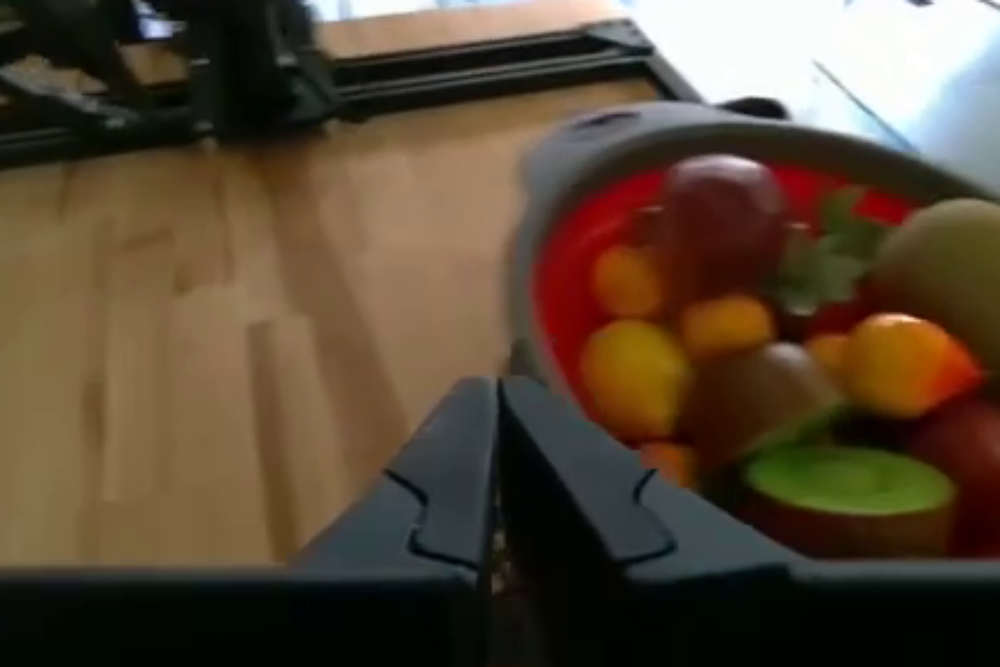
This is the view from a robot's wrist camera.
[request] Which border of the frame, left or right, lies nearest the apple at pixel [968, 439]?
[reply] right
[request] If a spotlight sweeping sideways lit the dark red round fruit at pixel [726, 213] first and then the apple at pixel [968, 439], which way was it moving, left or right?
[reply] right
